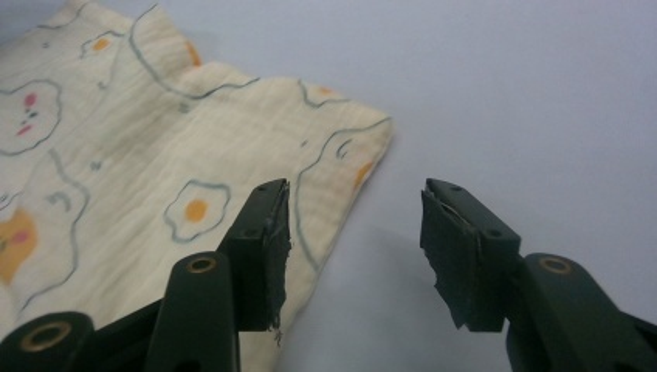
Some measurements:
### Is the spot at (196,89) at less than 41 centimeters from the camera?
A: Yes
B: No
A

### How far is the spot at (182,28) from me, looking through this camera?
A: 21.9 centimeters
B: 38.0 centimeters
A

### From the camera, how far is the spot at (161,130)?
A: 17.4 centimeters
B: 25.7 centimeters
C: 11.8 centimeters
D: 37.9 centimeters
A

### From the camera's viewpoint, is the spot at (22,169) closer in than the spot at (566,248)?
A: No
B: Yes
A

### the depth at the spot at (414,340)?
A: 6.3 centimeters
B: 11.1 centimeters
B

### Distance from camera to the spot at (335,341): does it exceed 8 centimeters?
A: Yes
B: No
A

